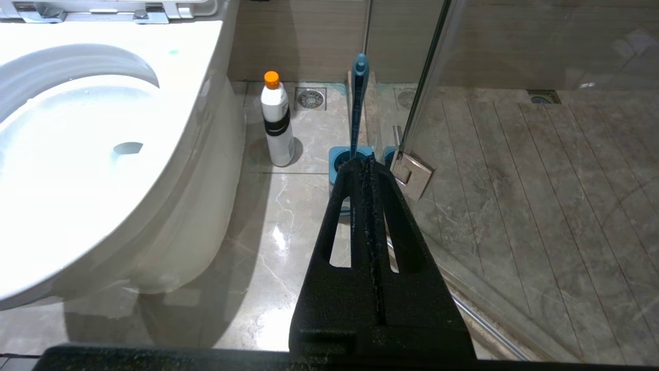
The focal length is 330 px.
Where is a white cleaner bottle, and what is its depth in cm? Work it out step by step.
Pixel: (273, 94)
Endpoints: (264, 120), (289, 116)
Size in the image = √((289 - 264)² + (120 - 116)²) = 25 px
Actual size ≈ 5.6 cm
Distance = focal length × actual size / size in the image = 330 × 5.6 / 25 = 73.9 cm
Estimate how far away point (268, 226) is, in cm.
76.3
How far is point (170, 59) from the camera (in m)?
0.497
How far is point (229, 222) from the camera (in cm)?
76.2
